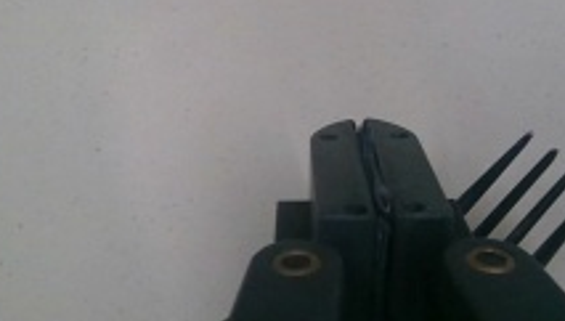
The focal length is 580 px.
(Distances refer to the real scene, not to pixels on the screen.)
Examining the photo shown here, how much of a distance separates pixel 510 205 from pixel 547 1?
5.8 centimetres

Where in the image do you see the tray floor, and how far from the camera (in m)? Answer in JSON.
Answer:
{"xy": [11, 14], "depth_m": 0.155}

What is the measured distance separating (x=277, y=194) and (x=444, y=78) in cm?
5.1

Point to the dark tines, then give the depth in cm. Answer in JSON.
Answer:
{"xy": [521, 197], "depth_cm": 13.4}

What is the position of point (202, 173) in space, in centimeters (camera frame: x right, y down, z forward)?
(-1.9, 0.3, 13.9)

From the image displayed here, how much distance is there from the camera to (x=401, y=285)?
77mm

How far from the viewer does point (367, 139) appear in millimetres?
94

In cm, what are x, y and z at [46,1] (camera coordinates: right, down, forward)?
(-6.4, -4.3, 15.6)

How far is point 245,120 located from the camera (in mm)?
143

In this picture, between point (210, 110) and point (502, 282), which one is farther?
point (210, 110)

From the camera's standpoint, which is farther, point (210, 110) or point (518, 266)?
point (210, 110)

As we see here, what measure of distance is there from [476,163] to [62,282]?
100 millimetres

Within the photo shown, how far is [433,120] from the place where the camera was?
140 millimetres

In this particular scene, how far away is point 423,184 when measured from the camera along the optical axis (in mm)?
82

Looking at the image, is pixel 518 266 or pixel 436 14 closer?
pixel 518 266

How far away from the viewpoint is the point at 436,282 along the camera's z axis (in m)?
0.074

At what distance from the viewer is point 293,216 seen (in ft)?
0.288

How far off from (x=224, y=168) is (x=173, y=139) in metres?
0.015

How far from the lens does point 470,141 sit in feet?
0.453
